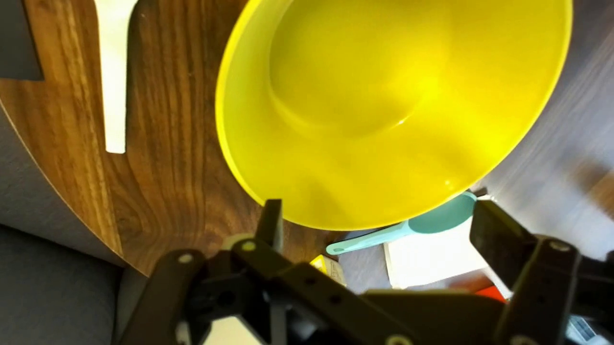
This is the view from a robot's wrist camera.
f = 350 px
Seen from the camera, the spot at (590, 305) lies at a depth of 4 in.
The 3D distance between the spot at (442, 243) and the spot at (21, 271) comes to 46 in.
The camera is separated from the spot at (482, 29) by 8 in.
The spot at (100, 283) has a depth from the camera of 47 in.
By my estimate, the spot at (491, 259) is 6 in from the camera.
Out of the spot at (442, 243) and the spot at (21, 271), closest to the camera is the spot at (442, 243).
Measured point to point, the spot at (100, 283) and the spot at (491, 259) are 53 in apart.
The spot at (211, 178) sits 10 in from the camera.
